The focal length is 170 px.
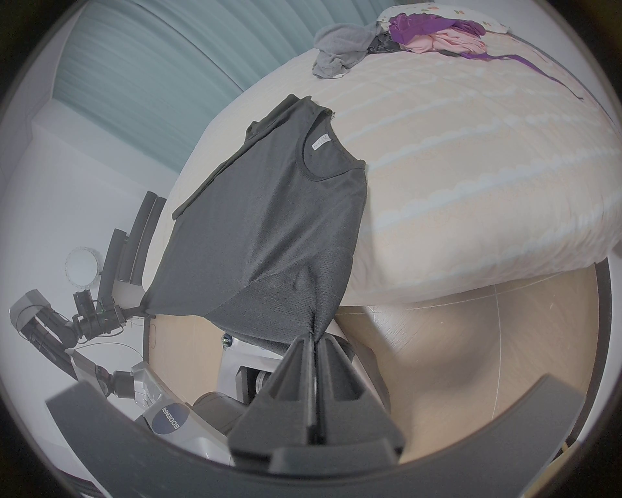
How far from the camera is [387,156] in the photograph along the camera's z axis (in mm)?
174

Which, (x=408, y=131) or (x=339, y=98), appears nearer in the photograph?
(x=408, y=131)

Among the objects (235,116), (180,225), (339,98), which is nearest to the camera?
(339,98)

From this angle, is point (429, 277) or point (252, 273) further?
point (252, 273)

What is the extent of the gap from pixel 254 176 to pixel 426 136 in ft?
0.950

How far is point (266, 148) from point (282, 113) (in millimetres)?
100

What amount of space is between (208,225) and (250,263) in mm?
202

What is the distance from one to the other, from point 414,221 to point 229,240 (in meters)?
0.267

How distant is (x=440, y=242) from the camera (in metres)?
0.124

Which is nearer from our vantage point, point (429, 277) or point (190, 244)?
point (429, 277)

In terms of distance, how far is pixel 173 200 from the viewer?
2.384 feet

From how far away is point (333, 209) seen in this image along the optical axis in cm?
18.0

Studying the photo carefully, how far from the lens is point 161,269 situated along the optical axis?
447 mm

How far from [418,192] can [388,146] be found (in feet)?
0.263

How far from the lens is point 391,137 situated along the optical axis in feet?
0.588

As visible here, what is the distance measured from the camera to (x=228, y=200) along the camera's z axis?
0.324m

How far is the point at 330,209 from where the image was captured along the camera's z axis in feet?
0.601

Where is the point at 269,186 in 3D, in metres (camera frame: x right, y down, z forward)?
(-0.067, -0.102, 0.258)

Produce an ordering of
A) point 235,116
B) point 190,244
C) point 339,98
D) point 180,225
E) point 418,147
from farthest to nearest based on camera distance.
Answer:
1. point 235,116
2. point 180,225
3. point 190,244
4. point 339,98
5. point 418,147

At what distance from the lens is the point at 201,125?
1424 millimetres

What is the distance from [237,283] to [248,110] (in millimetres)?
766

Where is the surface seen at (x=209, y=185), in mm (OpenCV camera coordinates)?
(-296, -185, 428)

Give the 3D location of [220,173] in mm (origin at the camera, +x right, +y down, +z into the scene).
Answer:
(-251, -211, 409)
